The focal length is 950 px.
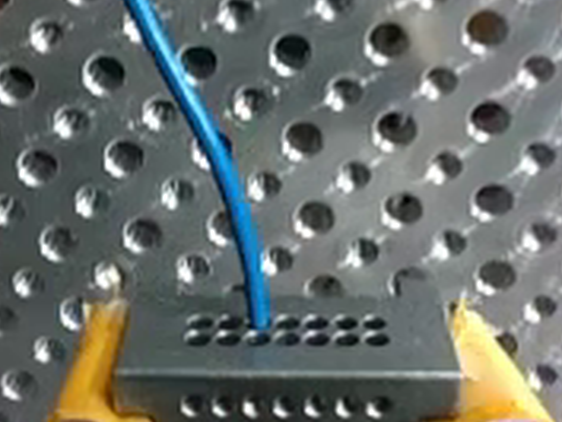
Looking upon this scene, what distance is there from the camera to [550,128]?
0.673 ft

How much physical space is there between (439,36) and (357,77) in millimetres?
19

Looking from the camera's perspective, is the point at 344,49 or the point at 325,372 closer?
the point at 325,372

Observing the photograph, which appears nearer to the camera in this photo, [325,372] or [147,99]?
[325,372]

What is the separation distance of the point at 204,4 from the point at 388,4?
38 millimetres

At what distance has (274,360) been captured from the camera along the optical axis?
116mm

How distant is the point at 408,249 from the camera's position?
22.0 cm

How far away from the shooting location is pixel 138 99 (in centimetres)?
20.6

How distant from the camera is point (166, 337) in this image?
120 millimetres

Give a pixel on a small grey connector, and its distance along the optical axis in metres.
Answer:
(287,353), 0.117 metres

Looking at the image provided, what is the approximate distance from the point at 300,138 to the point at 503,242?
0.05m

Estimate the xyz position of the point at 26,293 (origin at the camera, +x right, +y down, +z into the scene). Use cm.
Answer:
(-6.1, 2.0, 23.0)

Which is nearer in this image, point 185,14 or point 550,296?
point 185,14

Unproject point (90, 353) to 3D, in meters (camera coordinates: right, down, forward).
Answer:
(-0.025, 0.019, 0.125)

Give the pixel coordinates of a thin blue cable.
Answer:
(176, 68)

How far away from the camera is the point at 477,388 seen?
118 millimetres

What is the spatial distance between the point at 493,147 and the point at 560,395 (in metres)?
0.07

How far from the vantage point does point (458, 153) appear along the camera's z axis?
0.21 m

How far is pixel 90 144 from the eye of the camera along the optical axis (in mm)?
211
